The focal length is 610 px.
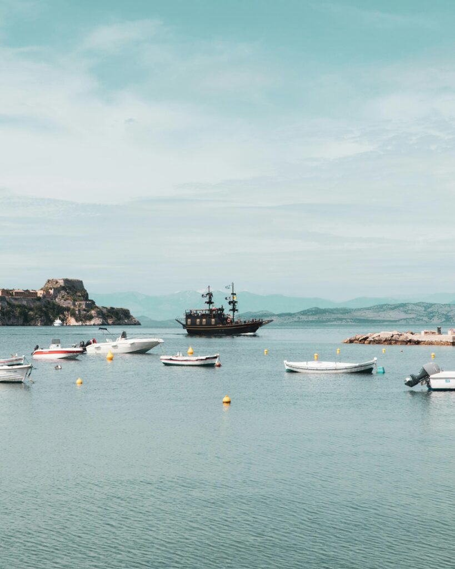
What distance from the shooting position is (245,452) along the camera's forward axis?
33.1 m

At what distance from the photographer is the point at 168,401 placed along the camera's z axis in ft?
175

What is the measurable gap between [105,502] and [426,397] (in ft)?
128

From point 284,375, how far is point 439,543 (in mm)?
57186

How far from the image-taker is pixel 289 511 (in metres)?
23.3

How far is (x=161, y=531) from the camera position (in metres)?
21.4

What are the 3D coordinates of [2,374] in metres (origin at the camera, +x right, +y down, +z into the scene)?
(-23.36, 9.31, 63.84)

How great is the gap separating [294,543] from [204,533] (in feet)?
10.2

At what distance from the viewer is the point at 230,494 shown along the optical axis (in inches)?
997

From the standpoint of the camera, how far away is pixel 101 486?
26.6 metres

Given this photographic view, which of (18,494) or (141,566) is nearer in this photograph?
(141,566)

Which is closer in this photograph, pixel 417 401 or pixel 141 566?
pixel 141 566

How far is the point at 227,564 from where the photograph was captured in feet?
61.1

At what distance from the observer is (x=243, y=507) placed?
2381 cm

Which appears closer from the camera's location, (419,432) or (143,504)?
(143,504)

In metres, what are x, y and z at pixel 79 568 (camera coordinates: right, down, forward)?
(-4.45, 8.50, 18.44)

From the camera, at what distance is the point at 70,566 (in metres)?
18.6

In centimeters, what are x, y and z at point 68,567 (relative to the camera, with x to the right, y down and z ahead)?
(-478, 851, 1852)

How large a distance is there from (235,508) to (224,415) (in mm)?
21910

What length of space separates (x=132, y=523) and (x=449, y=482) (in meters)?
14.0

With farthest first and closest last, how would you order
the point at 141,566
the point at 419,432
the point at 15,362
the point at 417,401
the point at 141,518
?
the point at 15,362 → the point at 417,401 → the point at 419,432 → the point at 141,518 → the point at 141,566

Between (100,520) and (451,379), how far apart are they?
147ft

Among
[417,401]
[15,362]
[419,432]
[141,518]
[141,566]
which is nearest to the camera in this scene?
[141,566]
